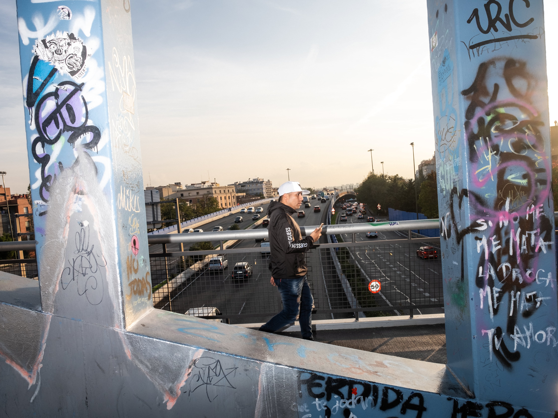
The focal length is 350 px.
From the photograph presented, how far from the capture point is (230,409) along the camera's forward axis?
2.40 meters

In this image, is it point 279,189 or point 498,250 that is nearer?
point 498,250

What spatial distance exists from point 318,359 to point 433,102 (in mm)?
2174

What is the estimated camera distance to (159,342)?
2.41 m

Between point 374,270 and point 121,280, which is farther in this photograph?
point 374,270

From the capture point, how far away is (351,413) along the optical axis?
2365mm

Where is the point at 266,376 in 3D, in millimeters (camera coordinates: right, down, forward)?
(-86, 1128, 2375)

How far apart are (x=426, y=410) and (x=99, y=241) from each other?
251cm

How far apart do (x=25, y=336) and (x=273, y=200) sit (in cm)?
238

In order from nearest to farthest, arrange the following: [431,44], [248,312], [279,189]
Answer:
[431,44]
[279,189]
[248,312]

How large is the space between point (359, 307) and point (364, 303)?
2.06 ft

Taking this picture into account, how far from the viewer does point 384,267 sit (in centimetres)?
461

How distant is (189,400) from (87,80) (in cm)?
234

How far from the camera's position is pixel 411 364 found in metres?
2.75

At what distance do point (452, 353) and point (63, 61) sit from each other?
360 cm

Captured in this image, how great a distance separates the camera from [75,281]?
8.37 feet

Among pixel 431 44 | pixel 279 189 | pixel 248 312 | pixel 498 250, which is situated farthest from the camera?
pixel 248 312

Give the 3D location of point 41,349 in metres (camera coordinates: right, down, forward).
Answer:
(-1.68, 1.00, 2.54)

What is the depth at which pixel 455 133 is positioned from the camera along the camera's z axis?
2.42 m

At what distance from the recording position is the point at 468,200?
2350mm

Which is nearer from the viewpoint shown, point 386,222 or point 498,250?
point 498,250

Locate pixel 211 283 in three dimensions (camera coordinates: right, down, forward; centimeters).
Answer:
(-87, 96, 455)

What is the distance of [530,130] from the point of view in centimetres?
235
